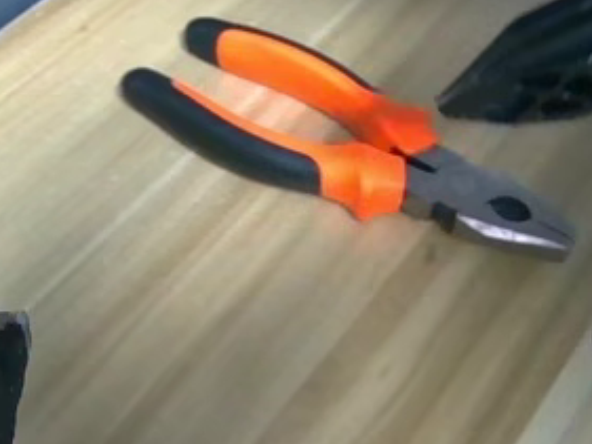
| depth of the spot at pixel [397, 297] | 0.260 metres |
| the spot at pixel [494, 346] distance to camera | 0.252 metres |
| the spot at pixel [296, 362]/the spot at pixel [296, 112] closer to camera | The spot at pixel [296, 362] |
